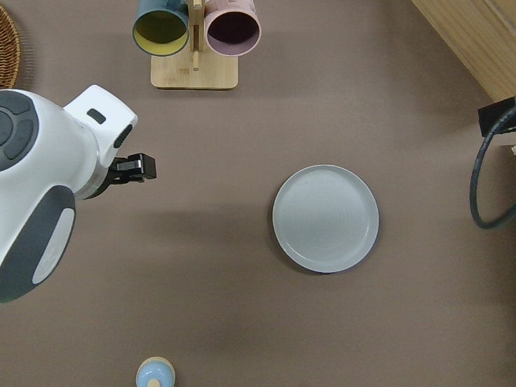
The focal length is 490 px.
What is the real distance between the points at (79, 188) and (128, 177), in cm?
15.3
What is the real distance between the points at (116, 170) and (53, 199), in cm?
18.8
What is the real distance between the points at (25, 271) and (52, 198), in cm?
6.1
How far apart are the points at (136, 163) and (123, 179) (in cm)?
4.3
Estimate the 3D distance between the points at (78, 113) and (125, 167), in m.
0.116
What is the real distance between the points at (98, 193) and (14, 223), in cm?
19.3
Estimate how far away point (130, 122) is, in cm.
52.7
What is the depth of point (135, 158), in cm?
60.5
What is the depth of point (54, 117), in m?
0.399
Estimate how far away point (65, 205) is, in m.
0.418
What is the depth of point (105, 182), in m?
0.566
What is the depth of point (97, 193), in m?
0.574
